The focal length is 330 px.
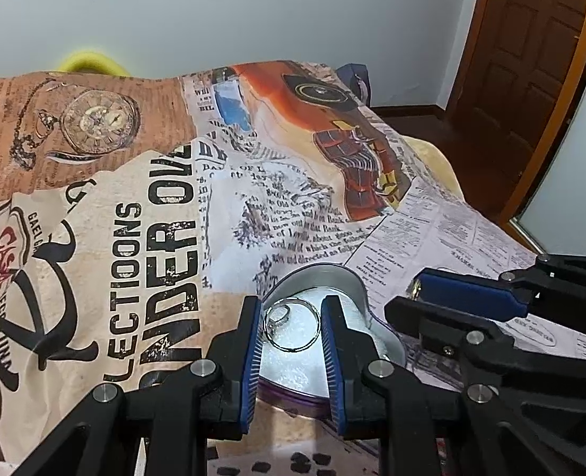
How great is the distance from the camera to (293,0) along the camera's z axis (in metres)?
1.117

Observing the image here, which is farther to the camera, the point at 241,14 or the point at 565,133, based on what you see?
the point at 241,14

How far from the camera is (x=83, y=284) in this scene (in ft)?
0.656

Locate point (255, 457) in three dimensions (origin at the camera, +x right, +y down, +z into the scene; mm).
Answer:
(-21, 124, 152)

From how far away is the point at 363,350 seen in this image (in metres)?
0.091

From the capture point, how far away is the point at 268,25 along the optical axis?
1160 mm

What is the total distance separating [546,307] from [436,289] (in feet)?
0.186

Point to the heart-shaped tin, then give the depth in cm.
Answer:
[362, 302], 20.8 cm

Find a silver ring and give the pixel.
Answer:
(293,324)

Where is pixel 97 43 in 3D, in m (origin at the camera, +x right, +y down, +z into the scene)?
(-0.731, -0.714, 0.892)

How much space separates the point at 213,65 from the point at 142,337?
50.95 inches

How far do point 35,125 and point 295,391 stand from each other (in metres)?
0.490

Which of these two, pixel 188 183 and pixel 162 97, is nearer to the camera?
pixel 188 183

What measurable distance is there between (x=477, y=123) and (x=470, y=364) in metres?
2.086

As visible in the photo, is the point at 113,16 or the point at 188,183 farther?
the point at 113,16

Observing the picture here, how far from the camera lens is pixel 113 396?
0.210 ft

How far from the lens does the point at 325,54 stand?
1.380 meters

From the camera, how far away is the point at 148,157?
0.296m

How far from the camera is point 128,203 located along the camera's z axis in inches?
10.03
